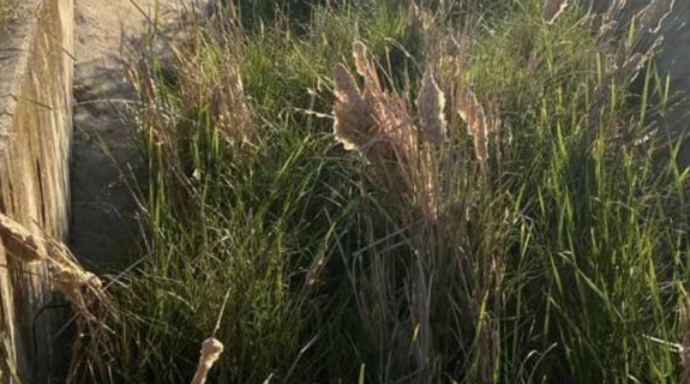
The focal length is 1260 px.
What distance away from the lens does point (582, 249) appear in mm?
2854

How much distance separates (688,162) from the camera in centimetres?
359

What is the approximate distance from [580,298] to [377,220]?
0.56 m

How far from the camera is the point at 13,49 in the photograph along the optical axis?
3.11 metres

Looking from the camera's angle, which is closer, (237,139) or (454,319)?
(454,319)

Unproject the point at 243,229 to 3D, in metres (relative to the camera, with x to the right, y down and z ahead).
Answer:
(-0.23, 0.09, 2.90)

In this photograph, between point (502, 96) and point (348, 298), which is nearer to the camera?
point (348, 298)

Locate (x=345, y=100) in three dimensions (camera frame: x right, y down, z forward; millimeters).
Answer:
(0, -170, 2336)

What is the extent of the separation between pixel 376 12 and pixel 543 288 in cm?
165

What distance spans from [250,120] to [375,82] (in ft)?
2.82

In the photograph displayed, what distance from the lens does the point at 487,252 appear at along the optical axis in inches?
99.2

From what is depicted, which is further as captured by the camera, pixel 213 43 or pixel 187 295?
pixel 213 43

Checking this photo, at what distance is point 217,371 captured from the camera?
8.97 ft

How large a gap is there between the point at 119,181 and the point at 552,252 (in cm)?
143

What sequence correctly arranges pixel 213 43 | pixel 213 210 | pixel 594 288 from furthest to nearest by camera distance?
pixel 213 43 > pixel 213 210 > pixel 594 288

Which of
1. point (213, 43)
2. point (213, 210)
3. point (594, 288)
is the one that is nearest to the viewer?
point (594, 288)

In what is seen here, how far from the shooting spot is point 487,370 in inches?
96.1

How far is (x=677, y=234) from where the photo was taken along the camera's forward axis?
10.1 ft

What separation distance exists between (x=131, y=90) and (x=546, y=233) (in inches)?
70.8

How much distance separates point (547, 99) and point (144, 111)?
1.13 meters

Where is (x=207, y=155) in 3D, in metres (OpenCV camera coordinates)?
(-0.37, -0.10, 3.41)

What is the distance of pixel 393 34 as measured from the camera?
159 inches

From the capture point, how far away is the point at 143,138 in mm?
3559
